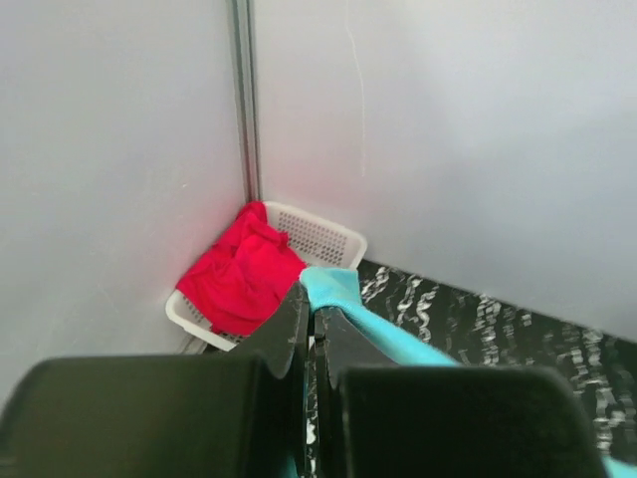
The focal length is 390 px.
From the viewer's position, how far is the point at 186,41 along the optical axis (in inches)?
20.68

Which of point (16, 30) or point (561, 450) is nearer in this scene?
point (561, 450)

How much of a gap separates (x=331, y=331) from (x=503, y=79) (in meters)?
0.583

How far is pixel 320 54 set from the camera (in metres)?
0.617

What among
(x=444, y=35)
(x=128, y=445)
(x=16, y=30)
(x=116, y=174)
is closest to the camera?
(x=128, y=445)

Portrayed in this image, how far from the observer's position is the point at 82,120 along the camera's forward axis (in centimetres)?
40.8

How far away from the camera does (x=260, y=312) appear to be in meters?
0.686

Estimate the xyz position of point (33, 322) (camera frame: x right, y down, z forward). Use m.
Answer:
(-0.318, 0.088, 0.425)

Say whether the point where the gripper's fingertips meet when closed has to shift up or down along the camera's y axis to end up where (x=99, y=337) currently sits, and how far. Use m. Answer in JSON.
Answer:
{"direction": "down", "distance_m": 0.112}

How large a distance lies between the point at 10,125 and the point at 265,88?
42.9 centimetres

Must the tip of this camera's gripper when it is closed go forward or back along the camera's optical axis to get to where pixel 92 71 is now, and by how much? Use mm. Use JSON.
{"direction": "forward", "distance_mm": 253}

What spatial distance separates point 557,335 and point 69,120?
909mm

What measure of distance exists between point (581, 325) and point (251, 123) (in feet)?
2.624

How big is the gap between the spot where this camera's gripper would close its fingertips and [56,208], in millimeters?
388

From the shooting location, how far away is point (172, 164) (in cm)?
57.9

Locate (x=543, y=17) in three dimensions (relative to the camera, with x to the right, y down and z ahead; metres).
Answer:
(0.284, -0.286, 0.487)

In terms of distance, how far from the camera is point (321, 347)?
8.5 centimetres

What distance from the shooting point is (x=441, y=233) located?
781 mm

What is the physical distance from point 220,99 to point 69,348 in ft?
1.425

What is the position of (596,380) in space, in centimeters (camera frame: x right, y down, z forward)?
(52.7, 26.3, 73.1)

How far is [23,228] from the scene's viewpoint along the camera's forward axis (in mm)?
382

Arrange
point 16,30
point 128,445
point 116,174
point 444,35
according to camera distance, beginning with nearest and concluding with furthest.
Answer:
point 128,445 → point 16,30 → point 116,174 → point 444,35

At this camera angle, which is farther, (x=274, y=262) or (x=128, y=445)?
(x=274, y=262)

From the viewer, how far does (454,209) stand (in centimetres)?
73.0

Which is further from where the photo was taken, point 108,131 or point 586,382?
point 586,382

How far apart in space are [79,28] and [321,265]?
24.35 inches

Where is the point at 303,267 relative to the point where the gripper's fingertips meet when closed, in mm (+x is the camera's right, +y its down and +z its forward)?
(-34, 33, 676)
